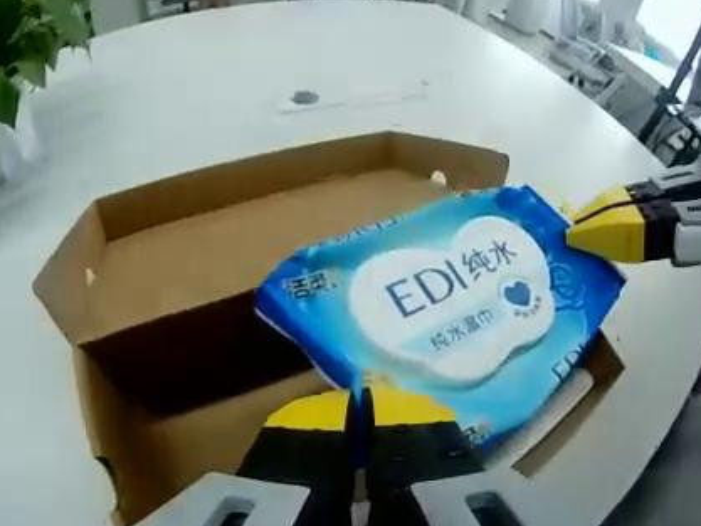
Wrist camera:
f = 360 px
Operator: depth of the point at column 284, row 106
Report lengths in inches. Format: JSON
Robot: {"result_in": 17.4}
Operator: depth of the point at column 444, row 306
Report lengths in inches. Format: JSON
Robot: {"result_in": 5.6}
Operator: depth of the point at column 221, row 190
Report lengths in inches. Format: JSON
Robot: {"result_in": 11.7}
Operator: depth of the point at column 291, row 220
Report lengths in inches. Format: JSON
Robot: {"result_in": 10.3}
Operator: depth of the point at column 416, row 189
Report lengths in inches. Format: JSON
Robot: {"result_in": 11.6}
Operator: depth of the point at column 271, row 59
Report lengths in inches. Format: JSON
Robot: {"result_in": 20.9}
